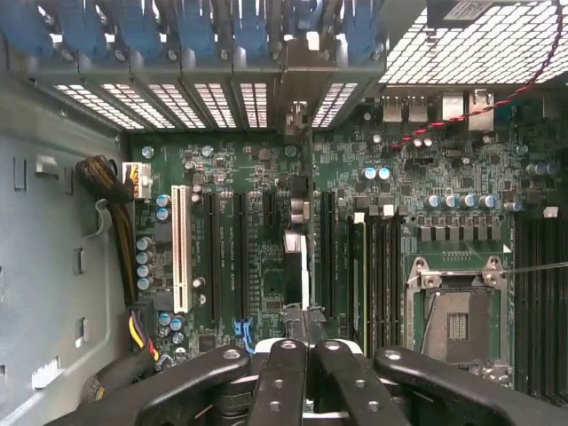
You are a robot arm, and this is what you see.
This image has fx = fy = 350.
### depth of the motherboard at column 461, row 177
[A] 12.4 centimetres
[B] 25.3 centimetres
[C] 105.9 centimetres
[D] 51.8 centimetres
[B] 25.3 centimetres

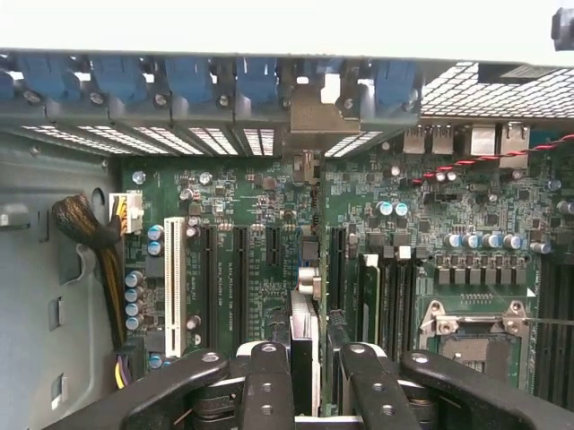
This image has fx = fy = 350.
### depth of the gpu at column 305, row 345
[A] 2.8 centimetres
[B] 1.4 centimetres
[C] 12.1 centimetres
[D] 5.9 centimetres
[C] 12.1 centimetres

